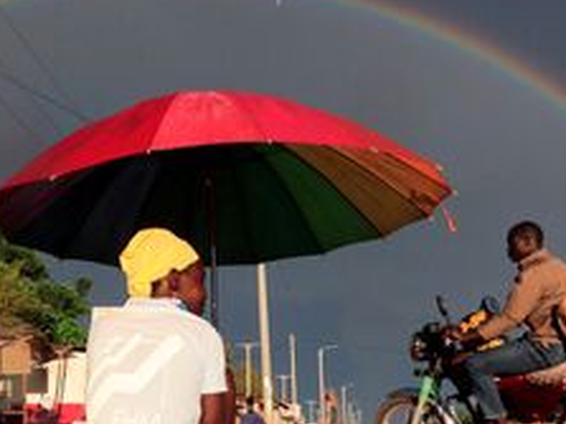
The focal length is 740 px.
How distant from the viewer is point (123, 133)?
4184mm

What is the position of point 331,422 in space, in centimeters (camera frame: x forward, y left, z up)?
(4283, -247, -1187)

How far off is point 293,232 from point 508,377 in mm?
2574

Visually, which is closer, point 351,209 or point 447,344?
point 351,209

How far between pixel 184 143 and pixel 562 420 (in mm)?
4936

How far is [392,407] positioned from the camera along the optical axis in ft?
27.1

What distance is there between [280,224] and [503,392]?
2.88 m

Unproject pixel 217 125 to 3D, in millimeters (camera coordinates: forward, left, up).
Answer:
(4073, 379, 476)

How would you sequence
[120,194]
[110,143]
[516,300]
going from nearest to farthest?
1. [110,143]
2. [120,194]
3. [516,300]

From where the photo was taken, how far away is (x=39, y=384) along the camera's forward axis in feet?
95.2

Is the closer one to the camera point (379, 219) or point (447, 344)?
point (379, 219)

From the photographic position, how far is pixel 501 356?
23.4 feet

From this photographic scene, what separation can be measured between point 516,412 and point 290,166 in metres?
3.54

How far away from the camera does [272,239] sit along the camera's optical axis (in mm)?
6287

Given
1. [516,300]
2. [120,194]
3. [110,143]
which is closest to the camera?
[110,143]

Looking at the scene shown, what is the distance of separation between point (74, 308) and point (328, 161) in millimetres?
46823

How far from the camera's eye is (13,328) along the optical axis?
116ft

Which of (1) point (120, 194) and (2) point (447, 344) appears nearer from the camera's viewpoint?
(1) point (120, 194)

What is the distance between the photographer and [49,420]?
18076mm

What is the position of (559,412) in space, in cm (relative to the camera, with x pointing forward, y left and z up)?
(725, -245, -182)

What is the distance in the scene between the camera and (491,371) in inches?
284

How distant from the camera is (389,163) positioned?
205 inches

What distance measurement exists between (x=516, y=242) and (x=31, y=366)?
27.9m
